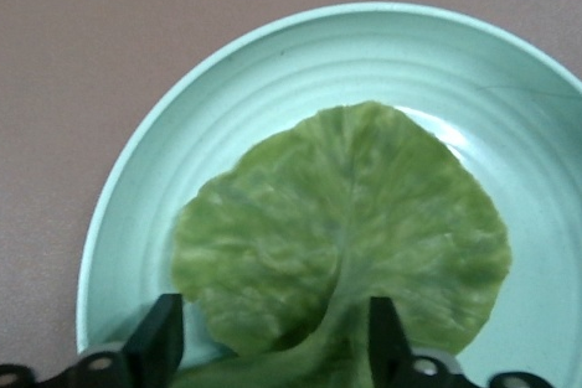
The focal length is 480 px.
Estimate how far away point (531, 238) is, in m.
0.181
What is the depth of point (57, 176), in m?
0.179
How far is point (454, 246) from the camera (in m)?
0.172
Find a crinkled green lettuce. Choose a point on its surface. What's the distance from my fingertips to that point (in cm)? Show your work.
Where the fingertips would meet: at (275, 332), depth ≈ 16.4 cm
Crinkled green lettuce: at (346, 210), depth ≈ 17.0 cm
Forward = object depth − fingertip depth = 17.0 − 16.4 = 0.6 cm
Right of the fingertips ≈ 2.5 cm
Down from the fingertips ≈ -4.1 cm
Distance = √(forward² + right² + down²) = √(0.6² + 2.5² + (-4.1)²) = 4.8 cm
